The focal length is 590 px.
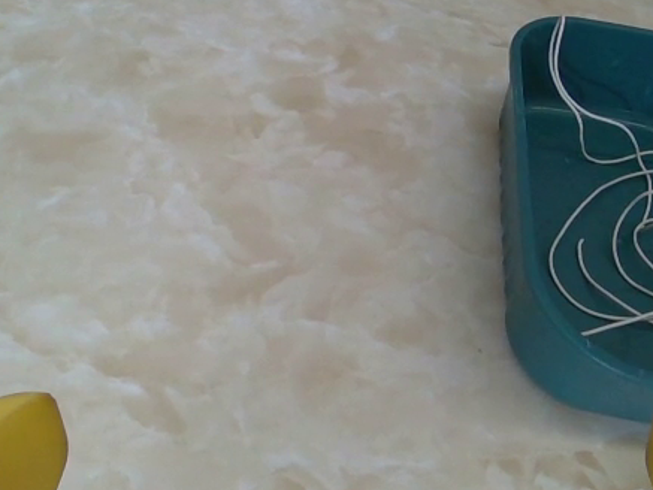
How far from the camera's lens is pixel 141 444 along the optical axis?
0.813 feet

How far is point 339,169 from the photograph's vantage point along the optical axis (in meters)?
0.35

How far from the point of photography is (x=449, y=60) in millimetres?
423

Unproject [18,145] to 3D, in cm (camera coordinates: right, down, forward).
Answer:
(-17.3, -5.6, 33.3)

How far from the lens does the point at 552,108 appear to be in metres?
0.39

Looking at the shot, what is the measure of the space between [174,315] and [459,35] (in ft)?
1.01

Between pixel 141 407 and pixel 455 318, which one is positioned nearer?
pixel 141 407

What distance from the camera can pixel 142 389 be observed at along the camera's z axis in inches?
10.28

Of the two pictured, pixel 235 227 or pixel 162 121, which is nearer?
pixel 235 227

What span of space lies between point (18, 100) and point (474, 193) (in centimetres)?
27.8

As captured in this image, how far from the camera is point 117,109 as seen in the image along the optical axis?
1.171ft

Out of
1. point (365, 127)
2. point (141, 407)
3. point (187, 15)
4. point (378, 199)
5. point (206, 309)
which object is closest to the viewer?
point (141, 407)

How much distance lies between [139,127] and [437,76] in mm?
205

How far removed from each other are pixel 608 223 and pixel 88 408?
0.956 feet

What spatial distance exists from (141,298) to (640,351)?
0.25m

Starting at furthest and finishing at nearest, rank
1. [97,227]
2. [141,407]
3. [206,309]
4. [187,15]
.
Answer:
[187,15], [97,227], [206,309], [141,407]

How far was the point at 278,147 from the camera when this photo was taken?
0.35 m

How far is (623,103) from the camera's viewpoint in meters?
0.39

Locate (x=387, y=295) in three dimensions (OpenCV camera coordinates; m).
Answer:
(0.032, 0.025, 0.302)

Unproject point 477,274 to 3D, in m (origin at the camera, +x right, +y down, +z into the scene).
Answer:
(0.081, 0.015, 0.315)

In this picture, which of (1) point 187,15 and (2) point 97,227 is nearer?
(2) point 97,227

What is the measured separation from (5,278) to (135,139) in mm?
106

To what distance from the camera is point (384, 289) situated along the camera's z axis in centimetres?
30.3
